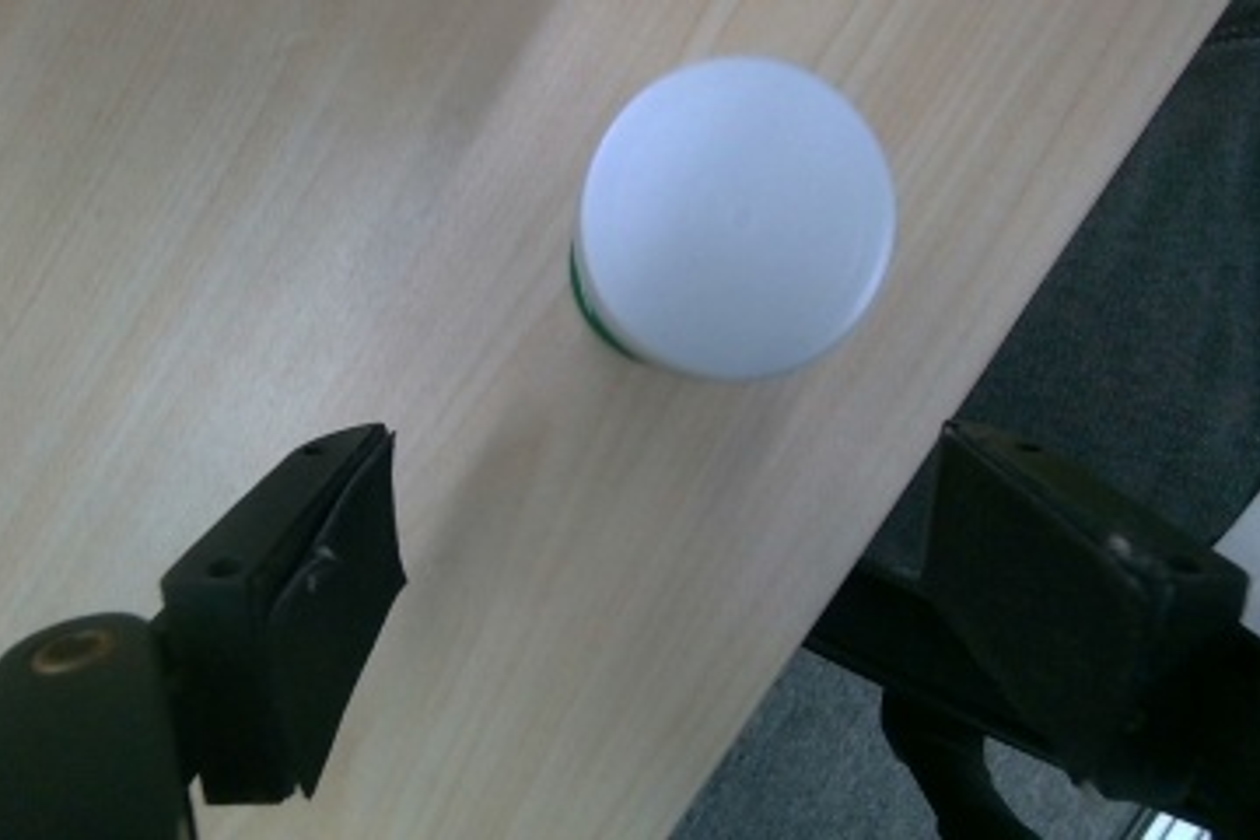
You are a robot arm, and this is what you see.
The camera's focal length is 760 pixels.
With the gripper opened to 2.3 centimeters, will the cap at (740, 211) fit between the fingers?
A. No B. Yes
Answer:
A
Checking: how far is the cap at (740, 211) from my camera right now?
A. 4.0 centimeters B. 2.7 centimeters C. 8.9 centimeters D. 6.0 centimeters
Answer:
C
